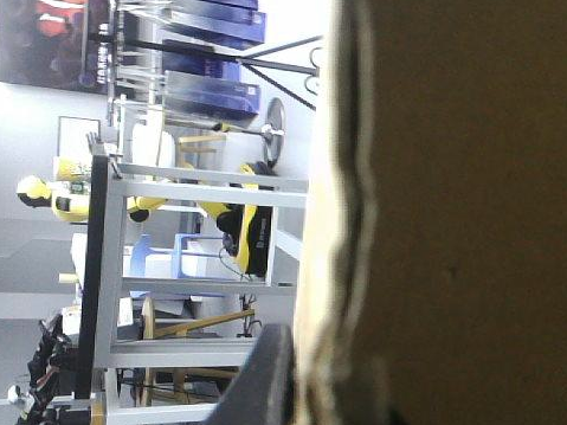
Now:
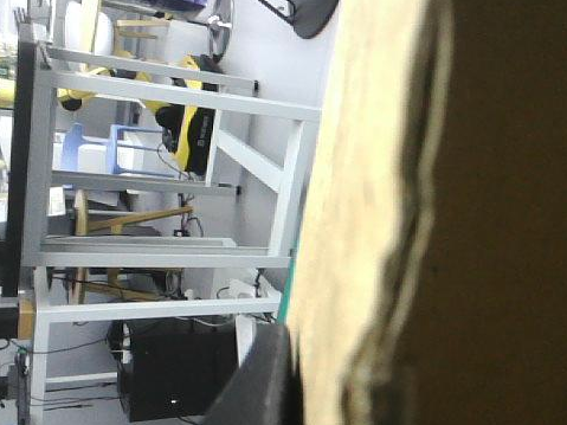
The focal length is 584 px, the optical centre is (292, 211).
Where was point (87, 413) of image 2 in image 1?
out of view
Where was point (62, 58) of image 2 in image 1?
[130, 172]
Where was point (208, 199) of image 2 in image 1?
[270, 299]
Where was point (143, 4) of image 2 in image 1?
[202, 117]
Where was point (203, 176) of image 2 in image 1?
[263, 278]
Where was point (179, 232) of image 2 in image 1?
[242, 335]
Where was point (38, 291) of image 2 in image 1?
[108, 394]
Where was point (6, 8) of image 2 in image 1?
[80, 134]
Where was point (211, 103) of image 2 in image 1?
[268, 201]
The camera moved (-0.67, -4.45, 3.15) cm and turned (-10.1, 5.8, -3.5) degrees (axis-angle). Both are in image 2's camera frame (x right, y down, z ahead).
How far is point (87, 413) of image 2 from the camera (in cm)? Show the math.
Match in image 1: out of view, so can't triangulate
Depth ≈ 257.2 cm
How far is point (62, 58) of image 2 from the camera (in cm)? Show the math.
Match in image 1: (130, 172)
Lens distortion: small
Without the rotation = (130, 172) rotated by (10.1, -5.8, 3.5) degrees = (64, 50)
Shift in y = 50 − 58 = -8 px, too small to triangulate
Depth ≈ 243.1 cm
